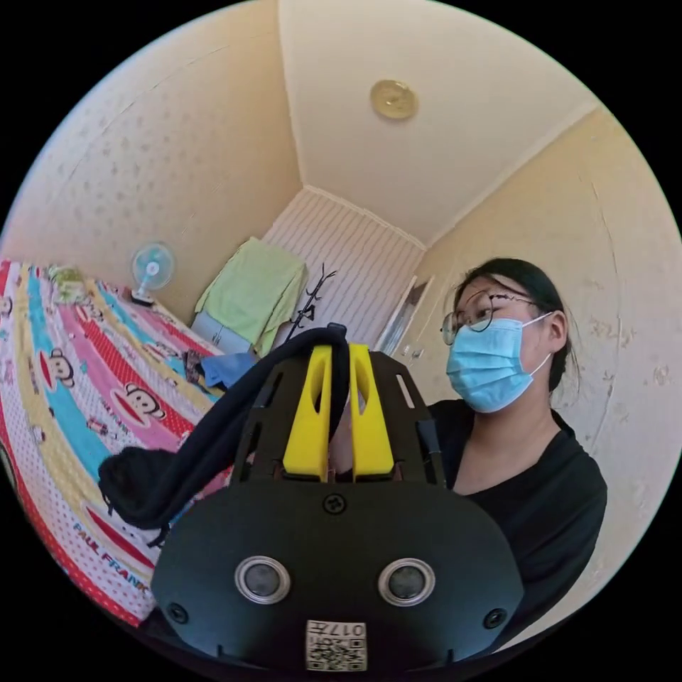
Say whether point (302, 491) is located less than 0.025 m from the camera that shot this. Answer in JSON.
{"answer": false}
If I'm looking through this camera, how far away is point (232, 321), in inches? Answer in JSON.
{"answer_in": 74.7}
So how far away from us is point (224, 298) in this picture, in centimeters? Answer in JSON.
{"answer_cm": 189.2}
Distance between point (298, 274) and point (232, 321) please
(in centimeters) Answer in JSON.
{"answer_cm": 87.4}
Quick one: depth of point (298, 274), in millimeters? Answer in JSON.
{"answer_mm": 2111}
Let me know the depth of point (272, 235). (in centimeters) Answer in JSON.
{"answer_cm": 223.3}
